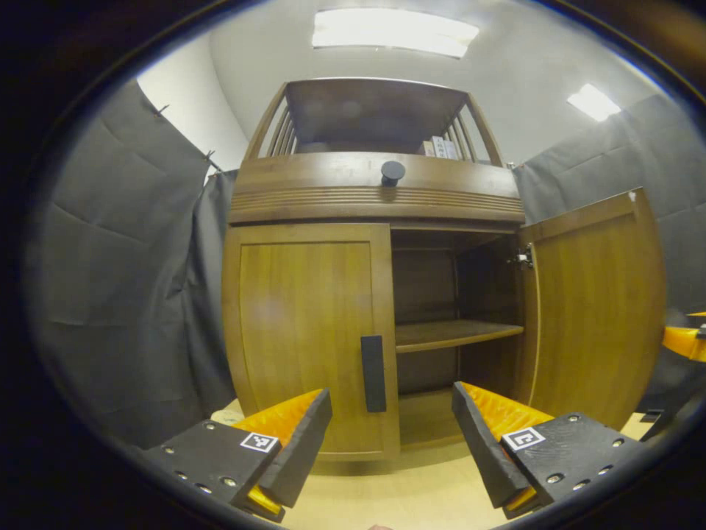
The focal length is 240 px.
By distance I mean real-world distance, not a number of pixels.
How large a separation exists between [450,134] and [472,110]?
15.1 cm

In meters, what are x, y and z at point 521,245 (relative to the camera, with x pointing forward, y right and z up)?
(0.411, 0.358, 0.051)

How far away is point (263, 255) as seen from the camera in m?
0.381

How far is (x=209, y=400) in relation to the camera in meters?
0.834

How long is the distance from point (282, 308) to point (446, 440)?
0.484 meters

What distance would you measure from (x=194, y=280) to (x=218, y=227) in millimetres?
362

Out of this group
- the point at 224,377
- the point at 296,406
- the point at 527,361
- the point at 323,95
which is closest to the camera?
the point at 296,406

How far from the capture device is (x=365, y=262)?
39.3 centimetres

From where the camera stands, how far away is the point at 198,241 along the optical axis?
1110mm

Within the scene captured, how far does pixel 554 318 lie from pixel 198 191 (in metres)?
1.802

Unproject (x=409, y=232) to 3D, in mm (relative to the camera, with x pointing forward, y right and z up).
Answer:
(423, 103, 69)

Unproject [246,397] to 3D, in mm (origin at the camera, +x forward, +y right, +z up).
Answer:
(346, -210, -278)

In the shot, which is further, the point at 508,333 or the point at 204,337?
the point at 204,337

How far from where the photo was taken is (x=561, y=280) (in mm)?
311

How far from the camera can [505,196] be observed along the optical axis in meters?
0.409

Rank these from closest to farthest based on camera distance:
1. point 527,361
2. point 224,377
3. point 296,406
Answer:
1. point 296,406
2. point 527,361
3. point 224,377

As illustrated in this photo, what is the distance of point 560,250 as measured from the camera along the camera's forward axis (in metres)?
0.313

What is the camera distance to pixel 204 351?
3.071ft

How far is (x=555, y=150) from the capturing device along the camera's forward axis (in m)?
0.860

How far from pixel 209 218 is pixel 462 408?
4.782ft

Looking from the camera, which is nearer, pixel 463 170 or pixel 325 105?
pixel 463 170

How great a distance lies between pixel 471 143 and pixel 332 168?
1.671 ft
